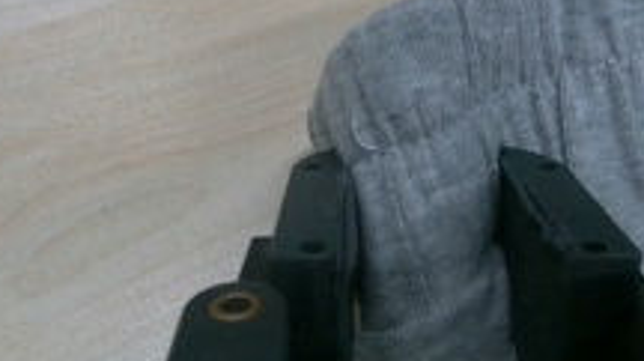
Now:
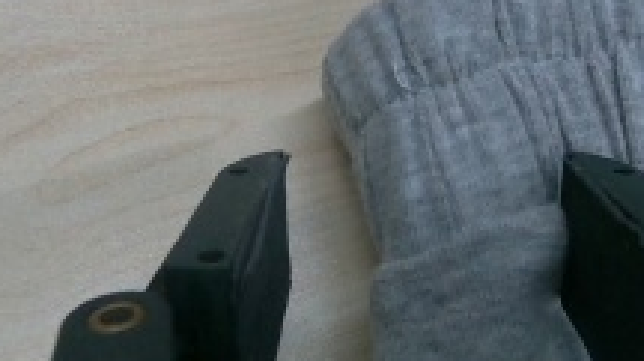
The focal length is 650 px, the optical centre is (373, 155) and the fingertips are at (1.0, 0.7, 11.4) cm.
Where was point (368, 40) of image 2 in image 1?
[334, 91]
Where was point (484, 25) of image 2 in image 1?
[457, 73]
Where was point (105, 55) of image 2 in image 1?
[72, 138]
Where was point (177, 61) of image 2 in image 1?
[143, 134]
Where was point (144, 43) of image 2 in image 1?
[109, 120]
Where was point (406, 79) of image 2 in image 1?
[370, 137]
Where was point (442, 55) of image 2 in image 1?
[410, 110]
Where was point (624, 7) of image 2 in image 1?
[571, 31]
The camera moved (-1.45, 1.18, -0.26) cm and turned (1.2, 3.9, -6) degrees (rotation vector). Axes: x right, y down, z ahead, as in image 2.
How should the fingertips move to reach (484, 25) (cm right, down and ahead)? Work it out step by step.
In image 1: (457, 73)
Lens distortion: small
Without the rotation = (457, 73) rotated by (-1.2, -3.9, 6) degrees = (420, 94)
Parallax in y = 94 - 25 = 69 px
Pixels from centre = 94 - 155 = -61 px
Depth = (focal length * move down - pixels from centre * move ahead) / parallax = (650 * 1.18 - (-61) * (-0.26)) / 69 = (767 - 15.86) / 69 = 751.14 / 69 = 10.9 cm
Right of the camera = (x - centre x) * depth / focal length = (484 - 373) * 10.9 / 650 = 1.9 cm
Down from the camera = (y - centre y) * depth / focal length = (25 - 155) * 10.9 / 650 = -2.2 cm
Offset = (right, down, depth) - fingertips = (1.9, -2.2, 10.9) - (1.0, 0.7, 11.4) = (0.9, -2.9, -0.5) cm
Would closing now pinch that exact spot? no
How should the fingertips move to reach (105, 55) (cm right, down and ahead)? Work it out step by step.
In image 1: (72, 138)
Lens distortion: small
Without the rotation = (72, 138) rotated by (-1.2, -3.9, 6) degrees = (20, 116)
Parallax in x = 20 - 105 = -85 px
Pixels from centre = 20 - 373 = -353 px
Depth = (focal length * move right - pixels from centre * move ahead) / parallax = (650 * (-1.45) - (-353) * (-0.26)) / (-85) = (-942.5 - 91.78) / (-85) = -1034.28 / (-85) = 12.2 cm
Right of the camera = (x - centre x) * depth / focal length = (105 - 373) * 12.2 / 650 = -5.0 cm
Down from the camera = (y - centre y) * depth / focal length = (55 - 155) * 12.2 / 650 = -1.9 cm
Offset = (right, down, depth) - fingertips = (-5.0, -1.9, 12.2) - (1.0, 0.7, 11.4) = (-6.0, -2.6, 0.8) cm
Would closing now pinch that exact spot? no
